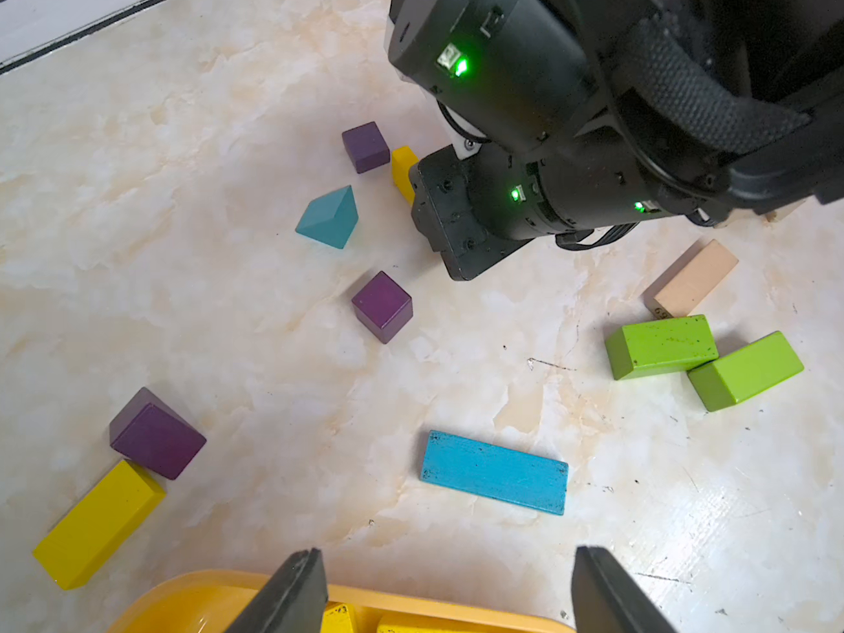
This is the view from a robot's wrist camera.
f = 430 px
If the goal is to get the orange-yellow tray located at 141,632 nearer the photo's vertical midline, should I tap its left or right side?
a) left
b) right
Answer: a
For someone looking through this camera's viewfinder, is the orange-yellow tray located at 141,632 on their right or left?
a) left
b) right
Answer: a
